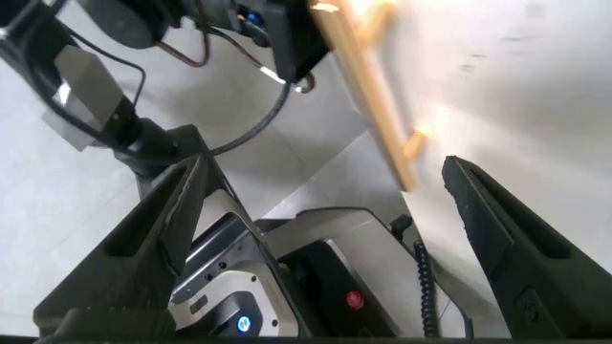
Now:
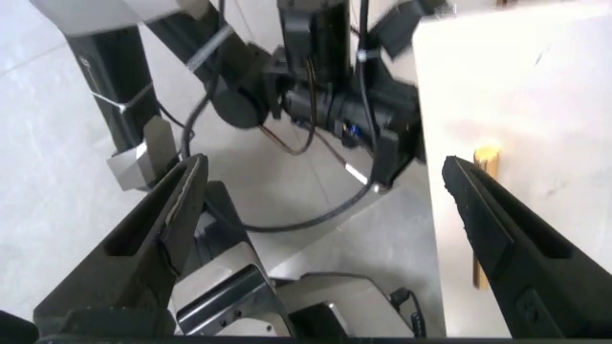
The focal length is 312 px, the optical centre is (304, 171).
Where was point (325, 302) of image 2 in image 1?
[323, 238]
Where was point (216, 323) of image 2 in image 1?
[201, 278]
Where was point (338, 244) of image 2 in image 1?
[336, 176]
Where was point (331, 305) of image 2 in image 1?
[329, 241]
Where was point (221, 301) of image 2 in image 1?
[204, 254]
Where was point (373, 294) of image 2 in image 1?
[372, 226]
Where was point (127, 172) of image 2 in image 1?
[64, 126]
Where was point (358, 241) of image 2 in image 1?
[356, 171]
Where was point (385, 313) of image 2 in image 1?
[387, 244]
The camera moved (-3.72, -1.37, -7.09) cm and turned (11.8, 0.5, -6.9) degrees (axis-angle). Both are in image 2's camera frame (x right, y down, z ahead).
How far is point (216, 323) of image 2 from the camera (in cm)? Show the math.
Same point in image 1: (201, 278)
Lens distortion: small
Corrected for the turn = (201, 278) rotated by (-11.8, -0.5, 6.9) degrees = (171, 341)
Disparity in x = 171 - 216 = -45 px
Pixels from centre = 171 - 304 = -133 px
Depth = (focal length * move right - pixels from centre * move ahead) / disparity = (312 * (-3.72) - (-133) * (-7.09)) / (-45) = (-1160.64 - 942.97) / (-45) = -2103.61 / (-45) = 46.7 cm
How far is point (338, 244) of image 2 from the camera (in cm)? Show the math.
Same point in image 1: (336, 176)
Lens distortion: small
Corrected for the turn = (336, 176) rotated by (-11.8, -0.5, 6.9) degrees = (329, 245)
Disparity in x = 329 - 338 = -9 px, too small to triangulate
Depth ~ 105.1 cm
